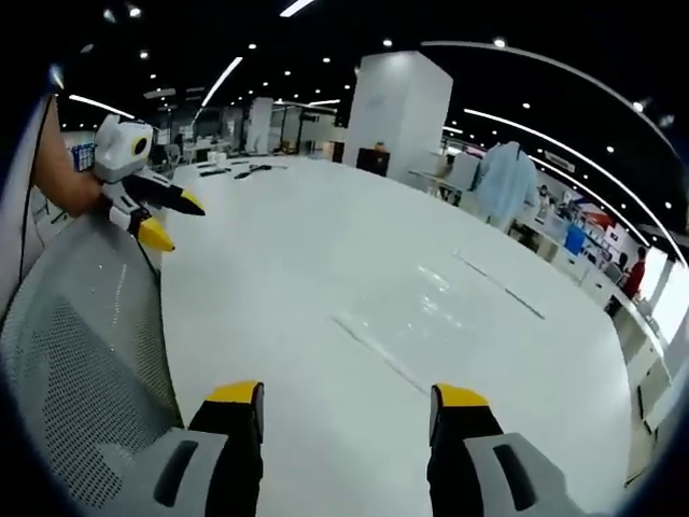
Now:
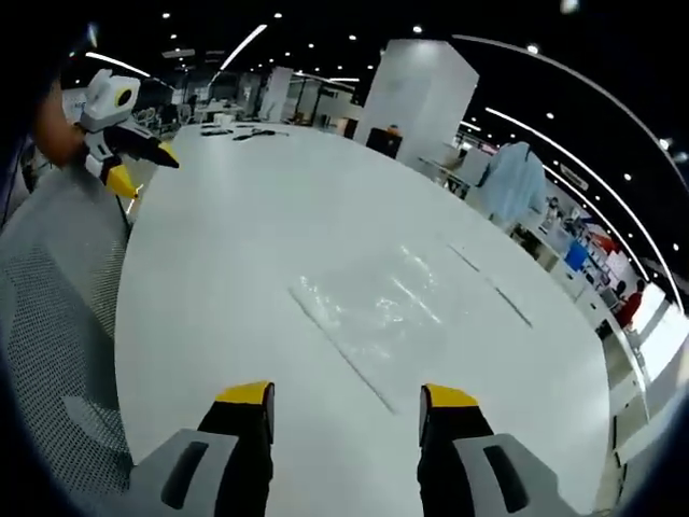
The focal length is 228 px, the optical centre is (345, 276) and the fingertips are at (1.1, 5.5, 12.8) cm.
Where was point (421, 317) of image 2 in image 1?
[446, 326]
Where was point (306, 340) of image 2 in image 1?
[359, 361]
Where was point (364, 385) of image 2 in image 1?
[413, 389]
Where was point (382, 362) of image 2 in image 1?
[423, 368]
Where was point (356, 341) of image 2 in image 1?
[400, 355]
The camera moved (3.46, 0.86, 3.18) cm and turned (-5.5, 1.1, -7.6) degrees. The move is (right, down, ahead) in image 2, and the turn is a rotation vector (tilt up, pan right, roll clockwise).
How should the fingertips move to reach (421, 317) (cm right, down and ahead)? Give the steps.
Same point in image 1: (446, 326)
Lens distortion: too large to triangulate
Depth by eye ≈ 26.5 cm
Right of the camera ≈ 9.3 cm
Down from the camera ≈ 5.0 cm
Offset = (right, down, depth) − fingertips = (9.3, 5.0, 26.5) − (1.1, 5.5, 12.8) = (8.2, -0.5, 13.7) cm
Between the fingers? no
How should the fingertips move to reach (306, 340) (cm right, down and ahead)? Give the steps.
Same point in image 1: (359, 361)
Lens distortion: small
Without the rotation = (359, 361) rotated by (5.5, -1.1, 7.6) degrees = (345, 338)
Disparity in x = 345 − 306 = 39 px
Pixels from centre = 345 − 345 = 0 px
Depth = (focal length × move right − pixels from centre × move ahead) / disparity = (228 × 3.46 − 0 × 3.18) / 39 = (788.88 − 0) / 39 = 788.88 / 39 = 20.2 cm
Right of the camera ≈ -3.6 cm
Down from the camera ≈ 5.9 cm
Offset = (right, down, depth) − fingertips = (-3.6, 5.9, 20.2) − (1.1, 5.5, 12.8) = (-4.7, 0.4, 7.4) cm
Between the fingers? no
